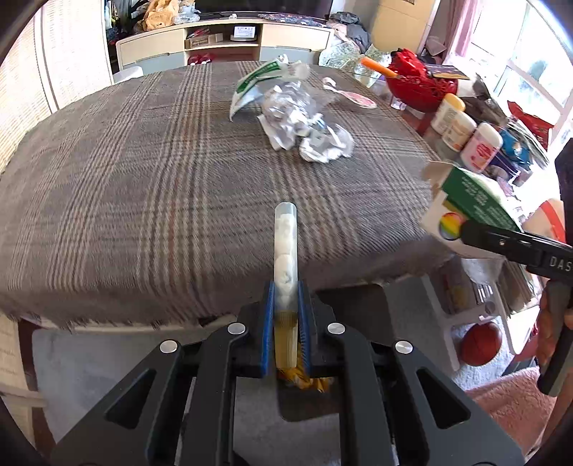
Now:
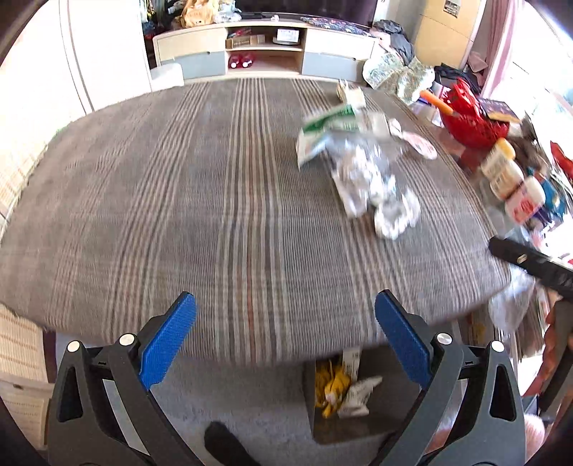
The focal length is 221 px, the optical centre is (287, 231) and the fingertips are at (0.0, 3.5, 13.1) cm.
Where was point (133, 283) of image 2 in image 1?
[76, 228]
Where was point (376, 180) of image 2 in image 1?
[297, 113]
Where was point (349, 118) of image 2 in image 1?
[275, 71]
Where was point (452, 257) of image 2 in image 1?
[397, 186]
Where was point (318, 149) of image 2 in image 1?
[247, 100]
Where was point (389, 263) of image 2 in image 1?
[319, 185]
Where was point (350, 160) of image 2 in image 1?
[269, 96]
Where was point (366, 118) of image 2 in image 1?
[290, 68]
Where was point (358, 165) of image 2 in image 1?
[277, 99]
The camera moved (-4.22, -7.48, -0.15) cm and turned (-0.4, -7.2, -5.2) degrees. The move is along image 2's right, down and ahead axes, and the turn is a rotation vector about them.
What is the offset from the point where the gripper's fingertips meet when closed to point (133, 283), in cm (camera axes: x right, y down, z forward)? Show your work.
In image 1: (76, 228)
Lens distortion: too large to triangulate
Estimated depth ≈ 17.3 cm
Right of the camera ≈ -15.0 cm
Down from the camera ≈ 5.1 cm
Offset = (right, down, depth) − fingertips = (-15.0, 5.1, 17.3) − (0.0, 3.5, 13.1) = (-15.0, 1.6, 4.2) cm
Would closing now pinch that exact spot? no
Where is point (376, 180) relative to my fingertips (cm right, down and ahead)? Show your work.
In image 1: (297, 113)
Lens distortion: too large to triangulate
Estimated depth ≈ 21.0 cm
Right of the camera ≈ 9.2 cm
Down from the camera ≈ -5.2 cm
Offset = (right, down, depth) − fingertips = (9.2, -5.2, 21.0) − (0.0, 3.5, 13.1) = (9.2, -8.7, 7.9) cm
Would closing now pinch that exact spot? no
